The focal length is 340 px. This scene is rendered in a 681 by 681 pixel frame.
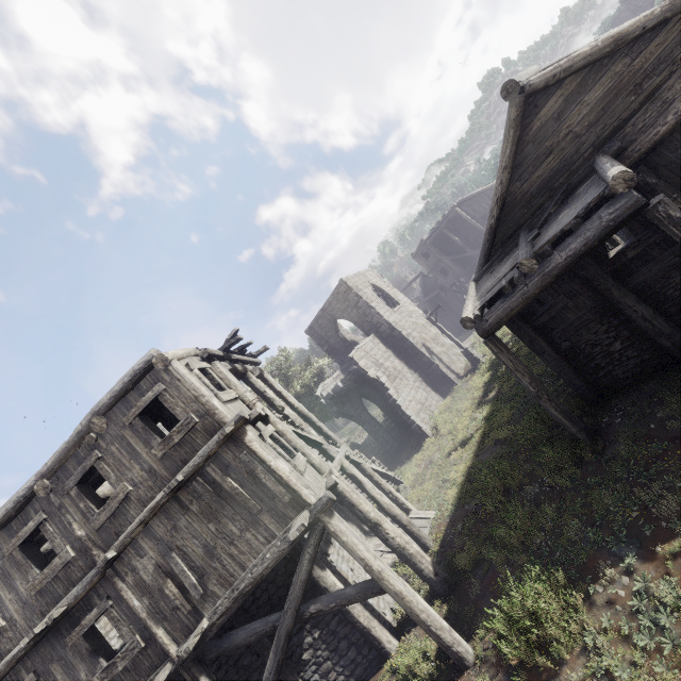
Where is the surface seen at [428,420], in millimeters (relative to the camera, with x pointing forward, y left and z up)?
(21438, -5527, -5058)

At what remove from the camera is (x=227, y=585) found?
8.00 meters

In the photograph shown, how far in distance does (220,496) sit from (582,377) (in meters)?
11.0

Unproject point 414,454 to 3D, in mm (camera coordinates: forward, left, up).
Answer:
(20297, -4408, -6818)

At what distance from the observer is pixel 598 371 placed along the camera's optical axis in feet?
34.2

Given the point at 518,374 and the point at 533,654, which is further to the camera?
the point at 518,374

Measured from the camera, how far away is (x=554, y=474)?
9.58 meters

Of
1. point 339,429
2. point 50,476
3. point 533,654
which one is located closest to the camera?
point 533,654

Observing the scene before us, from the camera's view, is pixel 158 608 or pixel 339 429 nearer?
pixel 158 608

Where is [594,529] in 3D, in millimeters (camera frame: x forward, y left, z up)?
(7219, -5380, -4004)

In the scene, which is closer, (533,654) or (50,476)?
(533,654)

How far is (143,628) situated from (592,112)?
16.2 metres

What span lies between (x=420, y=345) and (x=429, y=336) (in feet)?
7.18

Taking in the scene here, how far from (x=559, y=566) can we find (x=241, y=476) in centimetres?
733

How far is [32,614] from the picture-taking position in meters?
8.38

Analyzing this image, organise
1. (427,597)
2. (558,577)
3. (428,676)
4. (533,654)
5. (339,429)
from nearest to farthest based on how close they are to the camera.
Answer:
(533,654), (558,577), (428,676), (427,597), (339,429)

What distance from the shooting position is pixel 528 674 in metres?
6.15

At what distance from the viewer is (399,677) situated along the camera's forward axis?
8.43 meters

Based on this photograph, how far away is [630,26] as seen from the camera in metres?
7.05

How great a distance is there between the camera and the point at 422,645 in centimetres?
826

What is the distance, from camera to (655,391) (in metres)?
8.92

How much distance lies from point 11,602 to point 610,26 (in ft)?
245

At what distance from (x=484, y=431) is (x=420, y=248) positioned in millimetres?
26905
